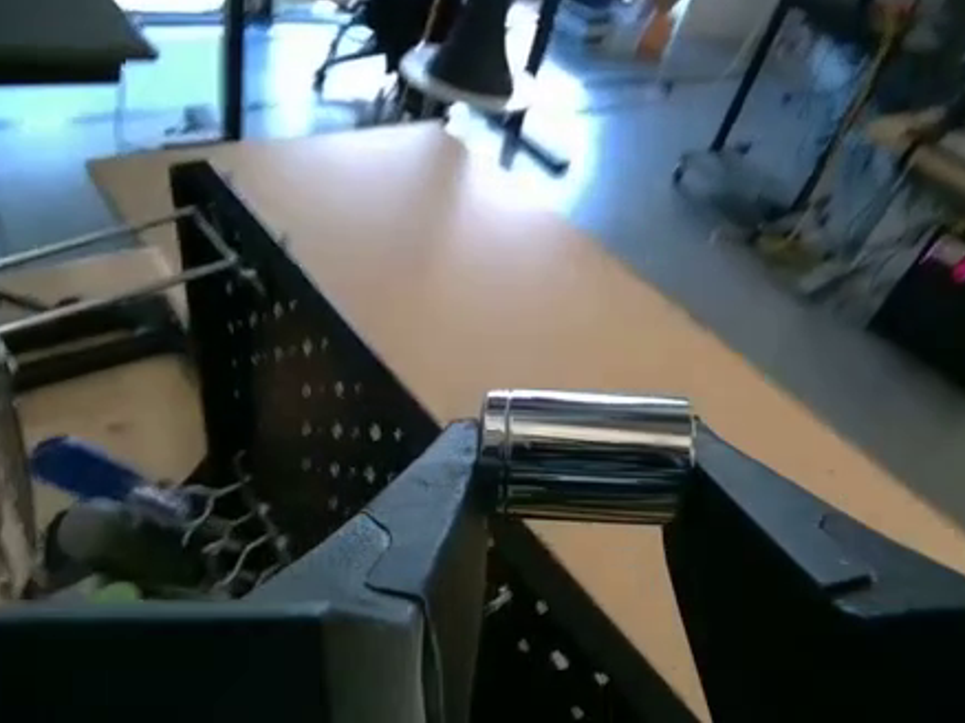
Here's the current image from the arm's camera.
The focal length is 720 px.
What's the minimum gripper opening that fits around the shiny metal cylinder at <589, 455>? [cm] 1.6 cm
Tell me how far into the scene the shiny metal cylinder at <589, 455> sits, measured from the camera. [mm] 90 mm
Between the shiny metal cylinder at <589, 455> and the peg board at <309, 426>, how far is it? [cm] 23.6 cm
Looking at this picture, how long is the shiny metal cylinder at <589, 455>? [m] 0.027 m
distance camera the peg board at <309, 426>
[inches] 12.0 in
